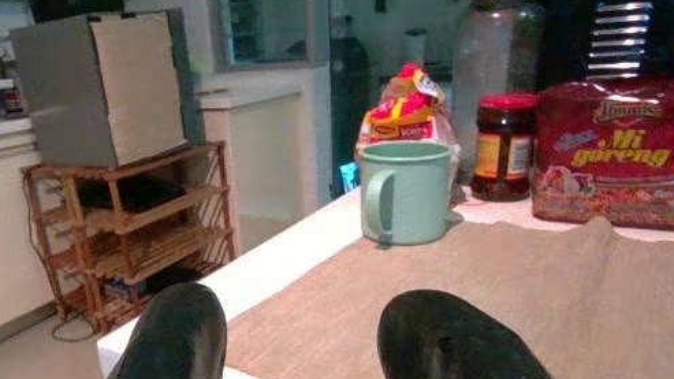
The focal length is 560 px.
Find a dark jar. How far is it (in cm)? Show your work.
Pixel: (505, 116)
Edge pixels: (499, 200), (509, 93)
Size in the image = √((509 − 499)² + (200 − 93)²) = 107 px
Real size ≈ 10.4 cm
Depth = focal length × real size / size in the image = 560 × 10.4 / 107 = 54.4 cm
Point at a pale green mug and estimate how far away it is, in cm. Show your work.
Pixel: (405, 174)
Edge pixels: (361, 192), (449, 192)
Size in the image = 449 − 361 = 88 px
Real size ≈ 7.8 cm
Depth = focal length × real size / size in the image = 560 × 7.8 / 88 = 49.6 cm
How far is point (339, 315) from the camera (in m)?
0.375
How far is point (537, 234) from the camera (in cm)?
46.8
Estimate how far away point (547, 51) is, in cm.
59.4
